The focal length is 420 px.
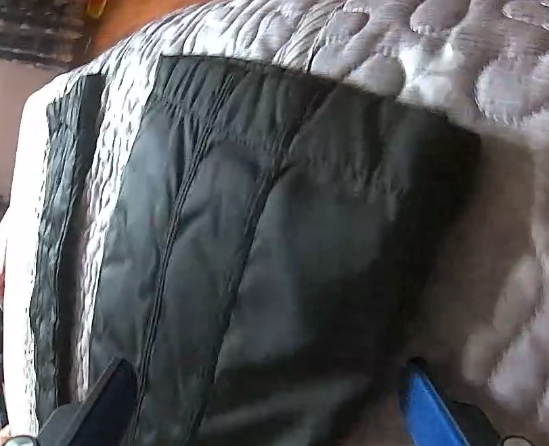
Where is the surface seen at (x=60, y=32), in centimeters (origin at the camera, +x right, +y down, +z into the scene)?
(-164.9, -153.6, 270.0)

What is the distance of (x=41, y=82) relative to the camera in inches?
110.31

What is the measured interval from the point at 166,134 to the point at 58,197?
26.2 cm

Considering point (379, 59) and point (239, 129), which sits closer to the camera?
point (379, 59)

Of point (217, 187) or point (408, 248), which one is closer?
point (408, 248)

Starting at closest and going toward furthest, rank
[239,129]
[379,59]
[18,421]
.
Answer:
[379,59]
[239,129]
[18,421]

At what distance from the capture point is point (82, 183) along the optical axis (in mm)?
364

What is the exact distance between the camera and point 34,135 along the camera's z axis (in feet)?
2.48

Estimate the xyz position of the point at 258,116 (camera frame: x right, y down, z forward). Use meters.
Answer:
(-0.006, -0.041, 0.155)

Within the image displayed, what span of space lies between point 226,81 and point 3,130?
10.925 ft

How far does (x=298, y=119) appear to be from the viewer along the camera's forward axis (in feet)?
0.46

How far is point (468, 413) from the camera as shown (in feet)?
0.27

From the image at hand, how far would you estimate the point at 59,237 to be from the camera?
1.249 feet

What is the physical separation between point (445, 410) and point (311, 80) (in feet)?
0.38

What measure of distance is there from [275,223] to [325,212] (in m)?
0.02

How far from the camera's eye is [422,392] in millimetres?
95

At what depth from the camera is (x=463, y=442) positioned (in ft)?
0.24
